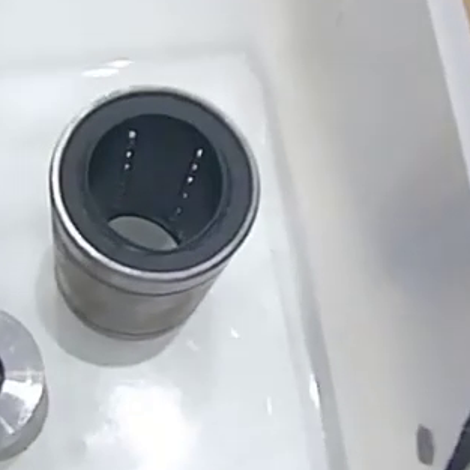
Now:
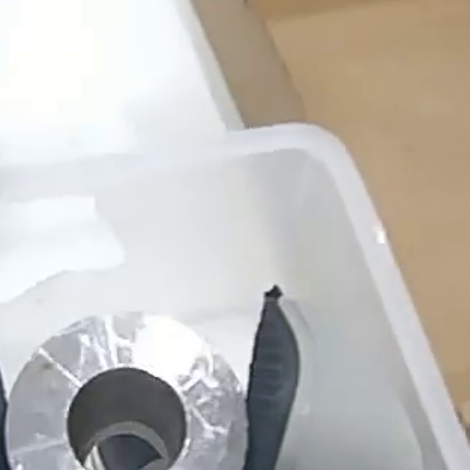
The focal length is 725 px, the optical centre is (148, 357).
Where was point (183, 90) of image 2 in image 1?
out of view
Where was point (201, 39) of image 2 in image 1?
out of view
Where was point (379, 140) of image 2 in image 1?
out of view
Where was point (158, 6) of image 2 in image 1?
out of view
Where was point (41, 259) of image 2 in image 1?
out of view
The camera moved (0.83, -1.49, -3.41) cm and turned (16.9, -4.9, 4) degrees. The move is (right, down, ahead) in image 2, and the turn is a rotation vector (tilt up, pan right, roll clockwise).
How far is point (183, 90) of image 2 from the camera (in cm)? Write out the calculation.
Match in image 1: out of view, so can't triangulate
Depth by eye ≈ 38.6 cm
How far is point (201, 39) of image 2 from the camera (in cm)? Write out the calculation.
Match in image 1: out of view, so can't triangulate
Depth by eye ≈ 40.4 cm
